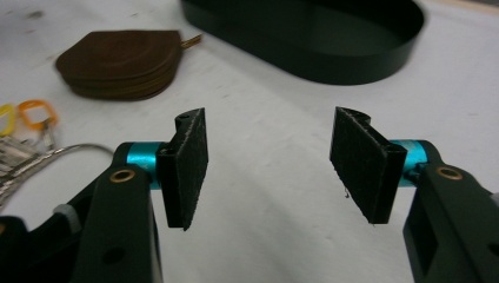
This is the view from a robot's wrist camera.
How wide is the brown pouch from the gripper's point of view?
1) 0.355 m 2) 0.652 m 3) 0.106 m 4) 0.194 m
3) 0.106 m
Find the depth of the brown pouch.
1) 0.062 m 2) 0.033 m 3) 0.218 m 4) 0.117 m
3) 0.218 m
